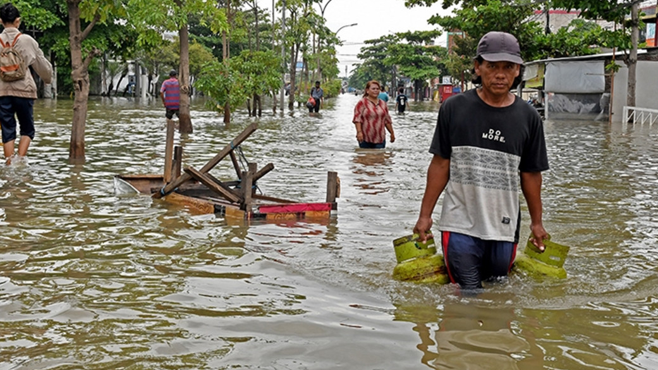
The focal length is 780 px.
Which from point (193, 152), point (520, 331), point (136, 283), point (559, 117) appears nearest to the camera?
point (520, 331)

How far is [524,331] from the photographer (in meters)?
4.23

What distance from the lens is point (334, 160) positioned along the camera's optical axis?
545 inches

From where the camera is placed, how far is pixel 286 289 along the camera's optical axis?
5.07 metres

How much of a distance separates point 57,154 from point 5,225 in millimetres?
6210

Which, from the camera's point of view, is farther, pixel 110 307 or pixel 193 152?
pixel 193 152

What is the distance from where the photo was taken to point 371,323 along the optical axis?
4.37m

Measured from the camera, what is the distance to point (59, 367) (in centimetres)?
356

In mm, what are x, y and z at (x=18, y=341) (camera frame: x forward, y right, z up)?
(3933, -1530, -770)

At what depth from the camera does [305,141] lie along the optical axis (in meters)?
18.1

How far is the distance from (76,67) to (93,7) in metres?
0.89

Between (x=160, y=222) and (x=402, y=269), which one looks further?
(x=160, y=222)

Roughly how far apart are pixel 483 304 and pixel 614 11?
25393mm

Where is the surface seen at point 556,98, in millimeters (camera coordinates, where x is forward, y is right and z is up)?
(35439, 10386, 3952)

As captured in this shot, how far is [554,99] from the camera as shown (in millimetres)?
35506

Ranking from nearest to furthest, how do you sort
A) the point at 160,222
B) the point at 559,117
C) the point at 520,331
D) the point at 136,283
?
the point at 520,331
the point at 136,283
the point at 160,222
the point at 559,117

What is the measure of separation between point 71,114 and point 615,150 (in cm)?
1749

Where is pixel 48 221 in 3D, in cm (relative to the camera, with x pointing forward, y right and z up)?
(713, -252, -33)

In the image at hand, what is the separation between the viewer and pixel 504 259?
4.77 meters

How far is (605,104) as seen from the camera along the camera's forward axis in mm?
34258

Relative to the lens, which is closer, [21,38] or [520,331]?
[520,331]

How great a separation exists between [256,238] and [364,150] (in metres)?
8.42

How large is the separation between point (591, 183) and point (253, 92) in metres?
14.5
